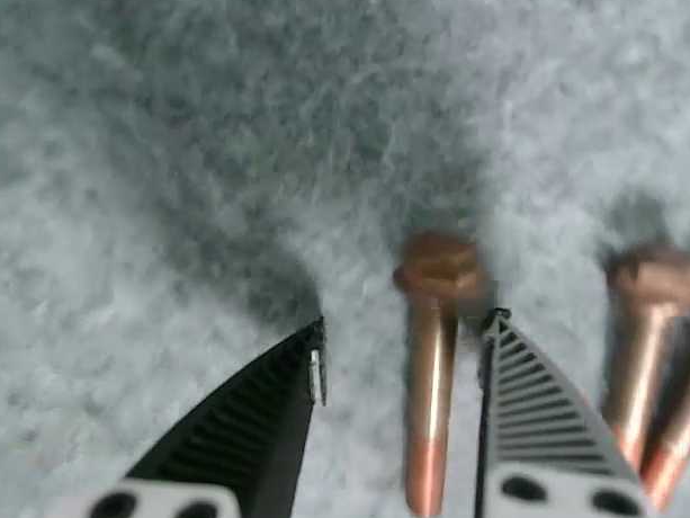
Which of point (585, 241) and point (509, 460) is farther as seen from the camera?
point (585, 241)

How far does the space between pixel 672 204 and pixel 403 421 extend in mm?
90

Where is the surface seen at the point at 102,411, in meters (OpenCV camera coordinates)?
(-0.064, 0.040, 0.135)

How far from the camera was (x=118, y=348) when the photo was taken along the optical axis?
0.13m

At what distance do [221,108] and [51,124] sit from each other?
39 mm

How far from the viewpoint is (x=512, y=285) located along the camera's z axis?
132 millimetres

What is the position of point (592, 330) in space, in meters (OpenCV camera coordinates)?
(0.066, 0.019, 0.136)

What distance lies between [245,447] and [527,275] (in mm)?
82

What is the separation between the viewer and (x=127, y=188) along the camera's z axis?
0.406 feet

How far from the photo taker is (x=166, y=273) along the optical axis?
128mm

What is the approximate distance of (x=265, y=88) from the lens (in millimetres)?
120

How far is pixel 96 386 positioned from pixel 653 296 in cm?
14.2

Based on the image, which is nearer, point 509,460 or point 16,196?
point 509,460

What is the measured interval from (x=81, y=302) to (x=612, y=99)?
5.52 inches

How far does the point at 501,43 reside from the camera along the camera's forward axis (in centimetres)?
11.9

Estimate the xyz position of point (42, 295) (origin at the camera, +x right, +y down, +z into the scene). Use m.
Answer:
(-0.075, 0.009, 0.128)

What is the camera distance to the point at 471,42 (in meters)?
0.12

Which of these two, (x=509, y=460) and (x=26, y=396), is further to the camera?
(x=26, y=396)

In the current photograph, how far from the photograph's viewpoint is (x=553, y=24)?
119 millimetres

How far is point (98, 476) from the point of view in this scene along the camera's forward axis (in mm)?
139

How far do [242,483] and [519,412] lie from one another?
0.05m
